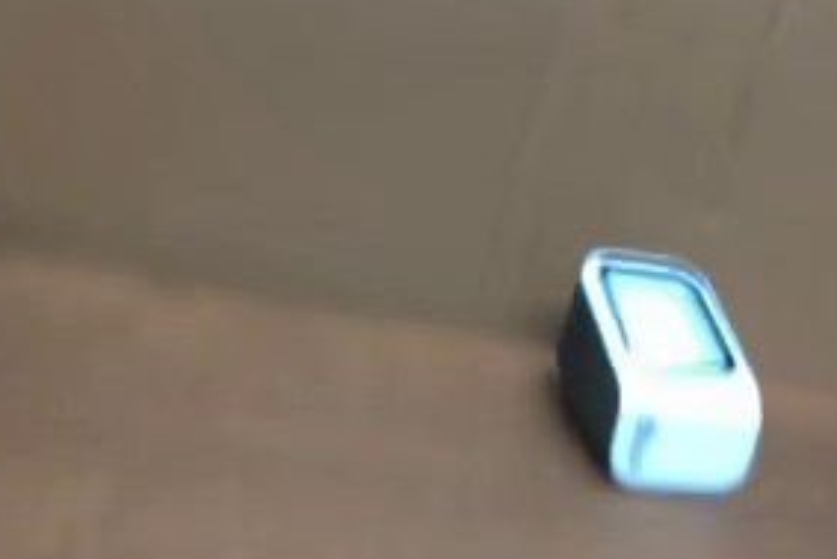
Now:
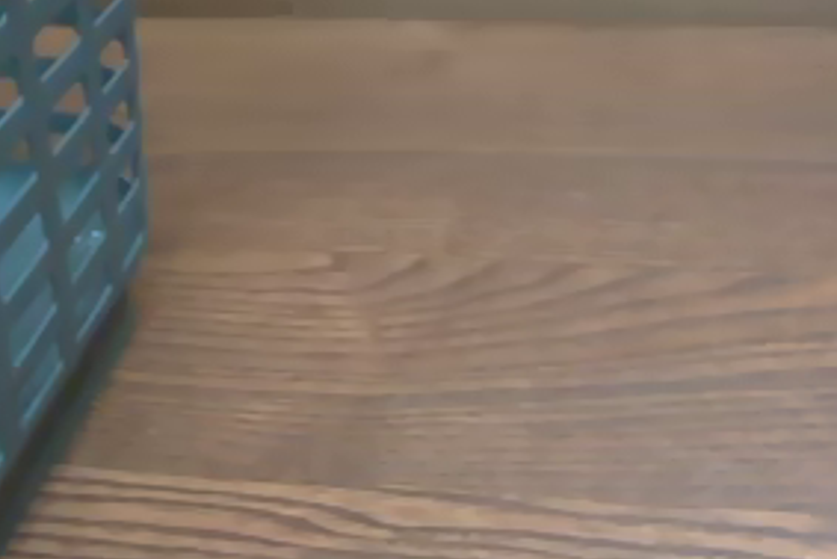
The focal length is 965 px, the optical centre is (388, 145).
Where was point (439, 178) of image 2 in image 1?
[101, 450]
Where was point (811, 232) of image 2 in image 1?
[435, 540]
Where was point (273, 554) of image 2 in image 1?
out of view
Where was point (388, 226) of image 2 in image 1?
[39, 500]
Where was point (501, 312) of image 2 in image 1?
out of view
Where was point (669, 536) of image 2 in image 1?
out of view
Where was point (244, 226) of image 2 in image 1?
out of view
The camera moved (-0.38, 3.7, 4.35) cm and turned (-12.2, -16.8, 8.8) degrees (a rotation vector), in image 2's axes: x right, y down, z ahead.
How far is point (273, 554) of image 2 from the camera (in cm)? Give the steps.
Match in image 1: out of view, so can't triangulate
Depth by eye ≈ 28.5 cm
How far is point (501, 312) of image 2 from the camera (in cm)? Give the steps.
Match in image 1: out of view, so can't triangulate
Depth by eye ≈ 37.6 cm
